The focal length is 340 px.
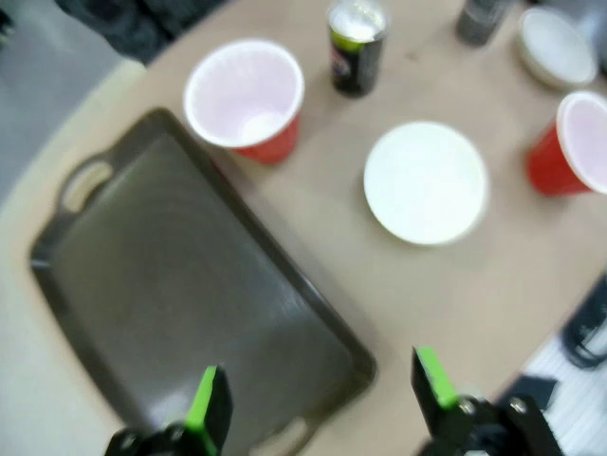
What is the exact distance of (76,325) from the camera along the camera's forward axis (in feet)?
1.11

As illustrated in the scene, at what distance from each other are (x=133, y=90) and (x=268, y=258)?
262mm

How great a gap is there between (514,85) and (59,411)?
0.74 meters

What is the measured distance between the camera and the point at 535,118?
350 mm

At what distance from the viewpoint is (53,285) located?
34.7cm

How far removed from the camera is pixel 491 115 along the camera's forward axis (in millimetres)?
352

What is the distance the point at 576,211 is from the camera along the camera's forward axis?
1.120 ft

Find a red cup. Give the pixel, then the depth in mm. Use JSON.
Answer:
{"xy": [245, 95], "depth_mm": 317}

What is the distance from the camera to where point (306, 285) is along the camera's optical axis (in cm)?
33.2

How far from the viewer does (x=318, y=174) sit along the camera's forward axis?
0.35 m

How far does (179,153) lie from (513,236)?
15.23 inches

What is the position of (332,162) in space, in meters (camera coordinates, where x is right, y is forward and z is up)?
(0.037, 0.348, 0.075)

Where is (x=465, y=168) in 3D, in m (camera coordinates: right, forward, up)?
(0.158, 0.293, 0.063)

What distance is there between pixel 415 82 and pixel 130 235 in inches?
14.37

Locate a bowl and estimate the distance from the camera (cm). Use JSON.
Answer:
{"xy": [426, 181], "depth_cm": 29.8}

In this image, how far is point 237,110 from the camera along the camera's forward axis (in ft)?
1.08
